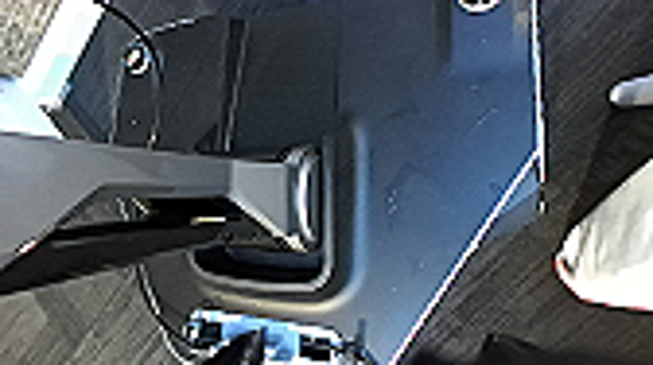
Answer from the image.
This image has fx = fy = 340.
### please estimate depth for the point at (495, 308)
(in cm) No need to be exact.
about 63 centimetres

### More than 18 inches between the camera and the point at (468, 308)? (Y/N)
Y

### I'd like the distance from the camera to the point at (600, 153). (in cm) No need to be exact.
about 58 centimetres

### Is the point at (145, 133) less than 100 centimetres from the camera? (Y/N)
Y

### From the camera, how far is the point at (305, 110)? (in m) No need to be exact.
about 0.49 metres

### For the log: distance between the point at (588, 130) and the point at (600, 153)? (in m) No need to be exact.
about 0.04 metres

